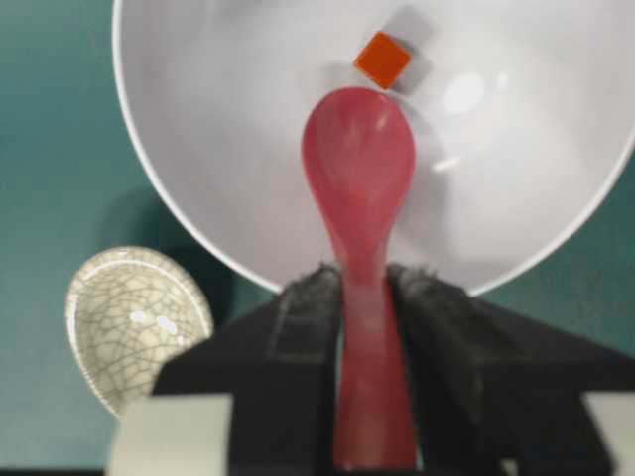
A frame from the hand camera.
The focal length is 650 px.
Relative to the camera, point (135, 88) sits at a depth of 196 mm.
Relative to the camera, point (59, 21) sits at a depth of 260 mm.
Relative to the camera, point (246, 170) sits at a depth of 229 mm.
Relative to the camera, point (199, 169) sits at a depth of 214 mm.
